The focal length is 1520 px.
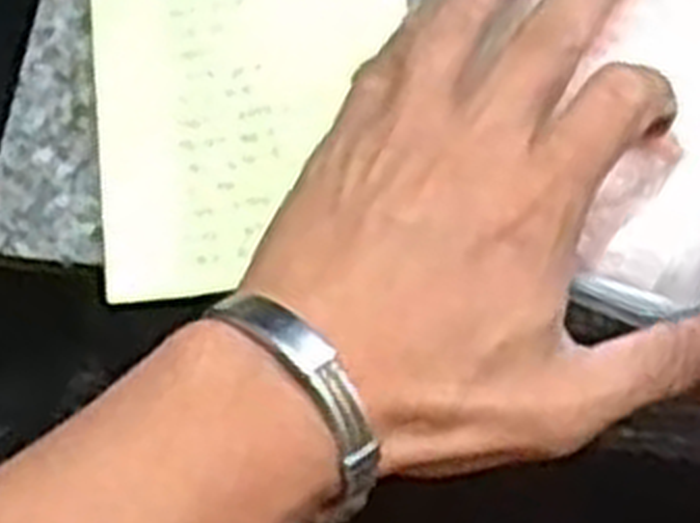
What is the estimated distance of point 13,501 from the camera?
0.381 m

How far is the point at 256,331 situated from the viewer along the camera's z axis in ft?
1.371

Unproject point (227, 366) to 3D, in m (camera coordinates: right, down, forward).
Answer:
(-0.032, 0.028, 0.409)

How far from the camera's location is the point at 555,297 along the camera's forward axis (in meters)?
0.434

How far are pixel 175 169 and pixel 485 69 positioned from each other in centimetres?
13.7

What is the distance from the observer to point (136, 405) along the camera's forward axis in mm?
404

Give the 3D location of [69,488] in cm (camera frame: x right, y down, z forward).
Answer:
(-6.9, 5.7, 38.4)

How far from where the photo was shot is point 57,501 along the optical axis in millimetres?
381

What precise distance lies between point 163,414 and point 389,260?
0.251ft

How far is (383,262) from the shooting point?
42.6cm

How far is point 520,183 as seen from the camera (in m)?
0.433

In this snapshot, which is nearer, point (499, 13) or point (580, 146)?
point (580, 146)

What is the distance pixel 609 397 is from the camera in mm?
434

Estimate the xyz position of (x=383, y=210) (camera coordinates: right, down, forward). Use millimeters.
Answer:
(10, -14, 434)

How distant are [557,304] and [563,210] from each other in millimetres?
27

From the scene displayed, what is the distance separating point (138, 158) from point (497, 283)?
17.7 cm

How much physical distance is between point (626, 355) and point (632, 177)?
70mm

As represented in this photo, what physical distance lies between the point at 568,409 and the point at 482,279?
0.045 metres

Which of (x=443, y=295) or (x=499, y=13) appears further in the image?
(x=499, y=13)

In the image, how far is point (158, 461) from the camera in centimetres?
38.9
